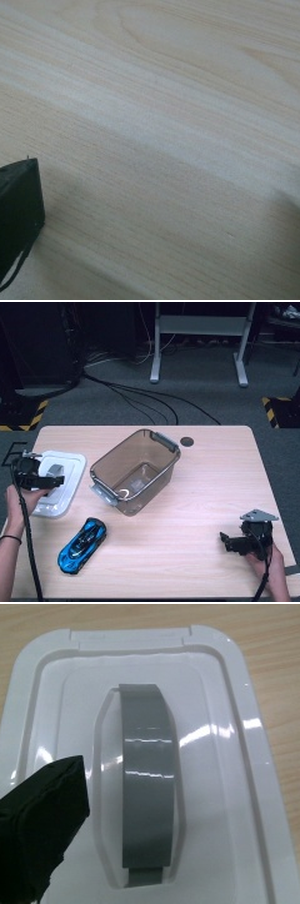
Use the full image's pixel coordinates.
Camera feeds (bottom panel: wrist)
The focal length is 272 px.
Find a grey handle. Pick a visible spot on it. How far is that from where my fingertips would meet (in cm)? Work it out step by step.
Where the fingertips would meet: pixel (208, 771), depth ~ 11.4 cm
Grey handle: pixel (148, 786), depth ~ 12.7 cm
Ahead = object depth - fingertip depth = 12.7 - 11.4 = 1.3 cm
Right of the fingertips ~ -2.7 cm
Down from the fingertips ~ 0.7 cm
Distance = sqrt(ahead**2 + right**2 + down**2) = sqrt(1.3**2 + (-2.7)**2 + 0.7**2) = 3.1 cm
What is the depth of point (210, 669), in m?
0.205
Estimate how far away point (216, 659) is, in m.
0.209
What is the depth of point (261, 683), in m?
0.210
